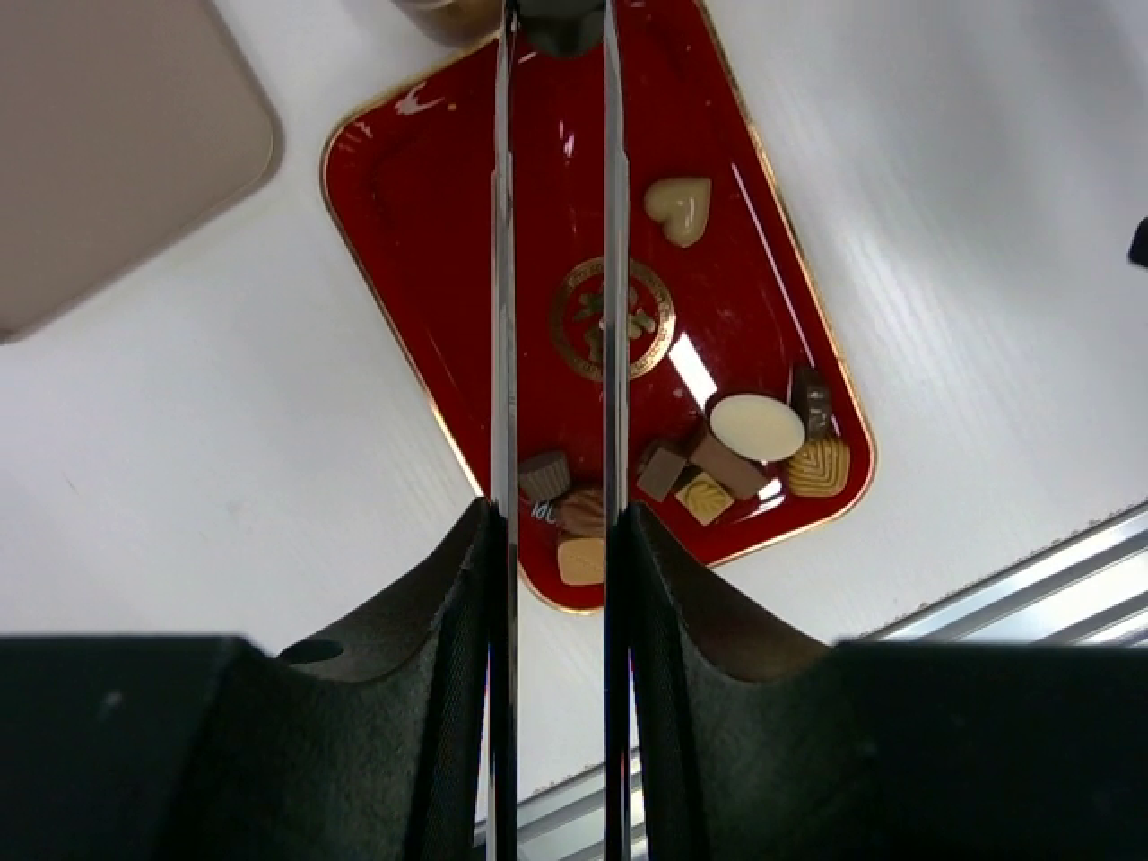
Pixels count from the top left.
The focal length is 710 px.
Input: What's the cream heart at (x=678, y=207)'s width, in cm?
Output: 2.6
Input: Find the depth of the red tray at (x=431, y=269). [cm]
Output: 30.9
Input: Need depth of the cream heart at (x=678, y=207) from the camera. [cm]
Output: 28.6
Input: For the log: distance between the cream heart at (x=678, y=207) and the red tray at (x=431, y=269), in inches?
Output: 4.3
